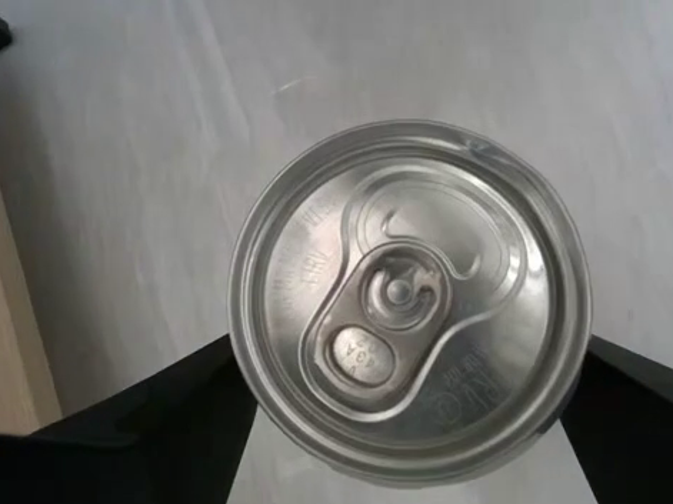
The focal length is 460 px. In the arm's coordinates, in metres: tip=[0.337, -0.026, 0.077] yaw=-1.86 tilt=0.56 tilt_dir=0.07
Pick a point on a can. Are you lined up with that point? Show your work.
Can: pixel (410, 306)
Spot straight below the gripper: (398, 341)
Offset right in the picture ≈ 0.006 m
Offset up in the picture ≈ 0.006 m
Picture right, in the arm's axes = (cos(yaw), sin(yaw)) = (cos(-1.86), sin(-1.86)) = (-0.285, -0.958)
Picture up, in the arm's axes = (-sin(yaw), cos(yaw)) = (0.958, -0.285)
Move = offset right · picture right + offset up · picture up = 0.006 · (-0.285, -0.958) + 0.006 · (0.958, -0.285) = (0.004, -0.007) m
Target = tip + move = (0.337, -0.026) + (0.004, -0.007) = (0.341, -0.033) m
Length of the move = √(0.004² + (-0.007)²) = 0.008 m
Lined up (within 0.02 m)? 0.008 < 0.02, so yes
